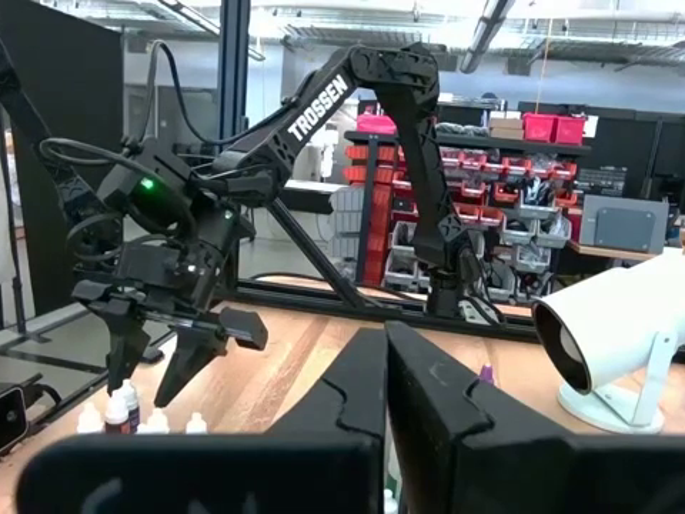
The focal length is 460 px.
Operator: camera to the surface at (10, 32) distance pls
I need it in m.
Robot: Approximately 2.091 m
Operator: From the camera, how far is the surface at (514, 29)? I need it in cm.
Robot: Approximately 428.5 cm
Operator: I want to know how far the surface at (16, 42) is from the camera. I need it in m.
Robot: Approximately 2.125 m
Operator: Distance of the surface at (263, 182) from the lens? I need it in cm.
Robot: Approximately 46.0 cm
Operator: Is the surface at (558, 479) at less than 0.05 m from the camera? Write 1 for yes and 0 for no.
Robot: 1
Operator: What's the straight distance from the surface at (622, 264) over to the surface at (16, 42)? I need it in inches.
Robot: Approximately 118.3 in
